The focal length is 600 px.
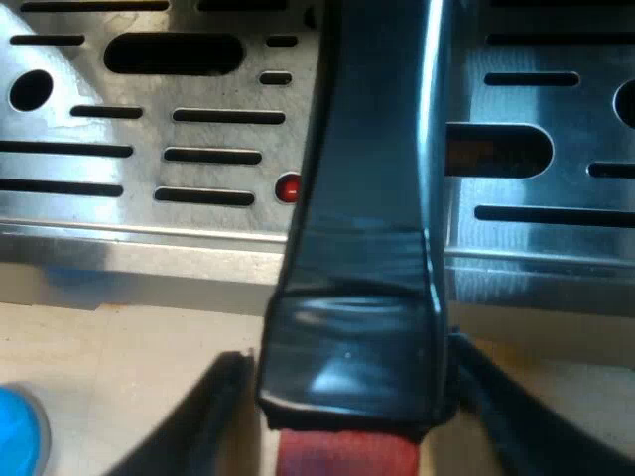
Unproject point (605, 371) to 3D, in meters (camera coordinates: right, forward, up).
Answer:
(0.101, 0.221, -0.045)

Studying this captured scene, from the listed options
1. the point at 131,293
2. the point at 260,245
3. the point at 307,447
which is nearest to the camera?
the point at 307,447

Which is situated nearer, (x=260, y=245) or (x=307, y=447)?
(x=307, y=447)

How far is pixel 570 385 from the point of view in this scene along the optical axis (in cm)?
22.2

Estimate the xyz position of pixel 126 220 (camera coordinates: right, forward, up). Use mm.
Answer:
(-70, 212, 10)

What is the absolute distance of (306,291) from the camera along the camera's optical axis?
0.092 m

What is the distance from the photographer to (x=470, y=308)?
190mm

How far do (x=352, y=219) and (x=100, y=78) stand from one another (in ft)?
0.579

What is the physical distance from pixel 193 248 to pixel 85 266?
4.1 centimetres

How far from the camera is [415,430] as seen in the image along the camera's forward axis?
86 millimetres

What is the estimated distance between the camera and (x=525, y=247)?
183 mm

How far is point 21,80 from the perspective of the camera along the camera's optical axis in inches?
9.49

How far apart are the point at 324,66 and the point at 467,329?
4.92 inches

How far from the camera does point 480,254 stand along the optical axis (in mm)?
185

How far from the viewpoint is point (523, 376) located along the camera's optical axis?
22.5cm

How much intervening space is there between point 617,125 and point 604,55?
0.085 ft

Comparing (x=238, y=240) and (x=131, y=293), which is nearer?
(x=238, y=240)
